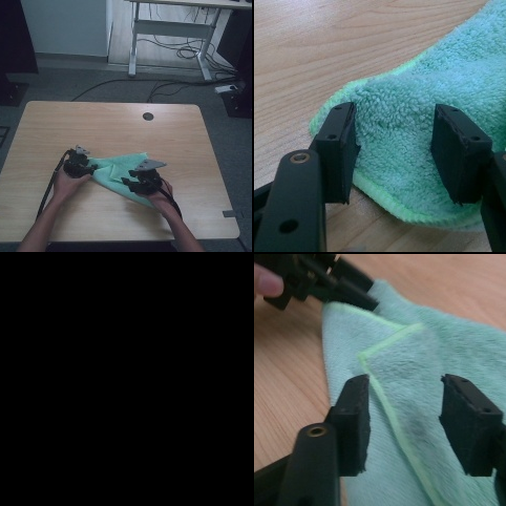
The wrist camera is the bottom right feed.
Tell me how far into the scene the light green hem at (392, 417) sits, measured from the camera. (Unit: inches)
Roughly 5.8 inches
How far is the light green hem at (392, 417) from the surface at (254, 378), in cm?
Roughly 12.4 centimetres
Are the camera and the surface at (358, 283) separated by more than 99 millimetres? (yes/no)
Yes
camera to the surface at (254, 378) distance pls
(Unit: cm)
Roughly 19.3 centimetres
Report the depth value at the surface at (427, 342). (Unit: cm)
Roughly 18.1 centimetres
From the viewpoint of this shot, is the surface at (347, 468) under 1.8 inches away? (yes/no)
No
